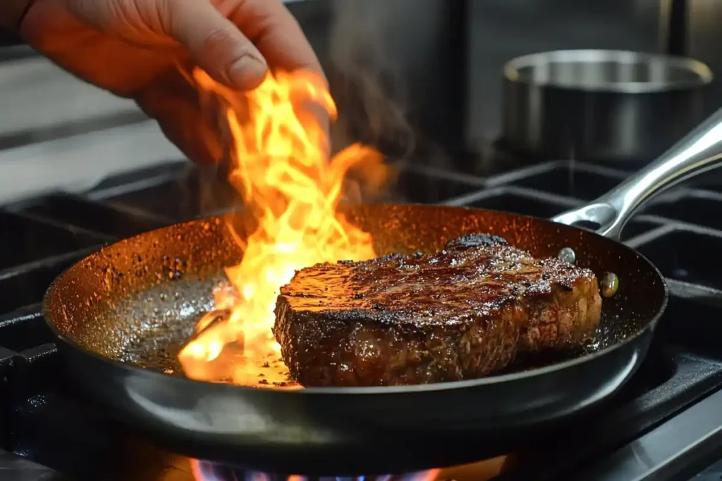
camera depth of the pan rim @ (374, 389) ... 0.64 m
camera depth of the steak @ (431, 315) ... 0.72 m
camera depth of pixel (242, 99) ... 0.98 m
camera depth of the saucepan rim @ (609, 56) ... 1.25 m
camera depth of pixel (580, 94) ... 1.10 m
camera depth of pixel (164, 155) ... 1.02 m
